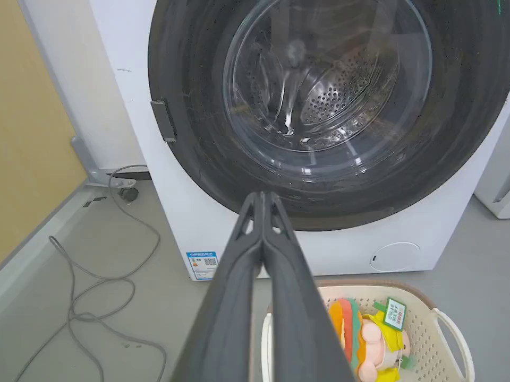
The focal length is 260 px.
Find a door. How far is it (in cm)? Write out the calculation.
Location: (186, 80)
Edge pixels: (155, 115), (497, 115)
Apparent span = 497 - 155 = 342 px
Physical span ≈ 47.9 cm
Depth = focal length · physical span / apparent span = 260 · 47.9 / 342 = 36.4 cm
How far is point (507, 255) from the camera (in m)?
0.672
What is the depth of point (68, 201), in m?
0.921
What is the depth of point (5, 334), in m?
0.606
